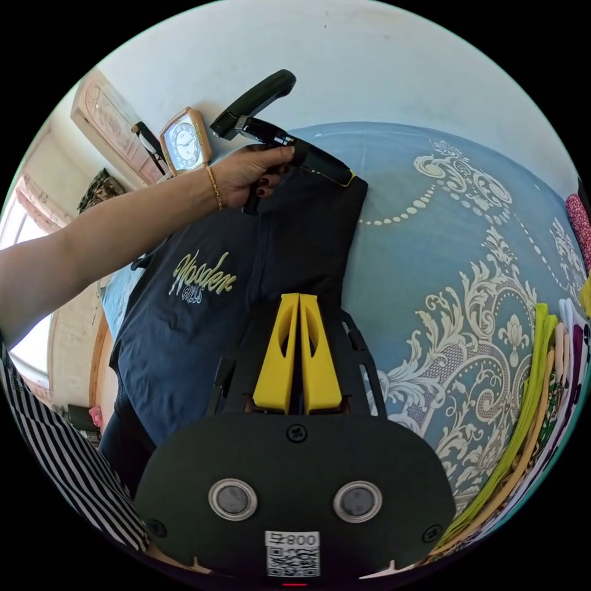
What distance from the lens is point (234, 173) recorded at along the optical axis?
18.4 centimetres

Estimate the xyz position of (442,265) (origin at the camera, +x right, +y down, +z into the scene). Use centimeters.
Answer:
(18.7, -4.5, 17.5)

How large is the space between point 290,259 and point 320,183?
0.19m

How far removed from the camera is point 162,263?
1.331 ft

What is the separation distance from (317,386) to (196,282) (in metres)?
0.33

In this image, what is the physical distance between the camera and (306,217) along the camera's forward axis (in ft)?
0.86

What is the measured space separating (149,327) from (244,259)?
0.30 metres

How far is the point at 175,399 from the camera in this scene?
221 mm

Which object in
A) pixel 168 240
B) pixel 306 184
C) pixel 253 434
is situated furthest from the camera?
pixel 168 240

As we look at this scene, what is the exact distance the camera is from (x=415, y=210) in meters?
0.22

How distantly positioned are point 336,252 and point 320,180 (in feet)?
0.62

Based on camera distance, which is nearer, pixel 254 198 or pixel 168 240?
pixel 254 198

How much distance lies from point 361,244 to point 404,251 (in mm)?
60

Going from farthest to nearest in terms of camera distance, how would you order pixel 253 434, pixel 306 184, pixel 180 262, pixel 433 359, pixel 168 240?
pixel 168 240 > pixel 180 262 > pixel 306 184 > pixel 433 359 > pixel 253 434

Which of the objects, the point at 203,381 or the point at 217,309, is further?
the point at 217,309

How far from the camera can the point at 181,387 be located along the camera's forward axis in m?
0.23

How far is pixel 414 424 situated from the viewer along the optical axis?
126 mm

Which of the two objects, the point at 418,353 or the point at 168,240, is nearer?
the point at 418,353

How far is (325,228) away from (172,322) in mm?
334

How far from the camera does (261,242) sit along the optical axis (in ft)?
0.91

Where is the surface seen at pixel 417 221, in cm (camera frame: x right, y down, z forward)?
(18.2, -12.0, 21.0)

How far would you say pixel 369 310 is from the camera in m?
0.19

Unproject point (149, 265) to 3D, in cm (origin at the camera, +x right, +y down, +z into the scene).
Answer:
(-46.8, -11.1, 41.9)
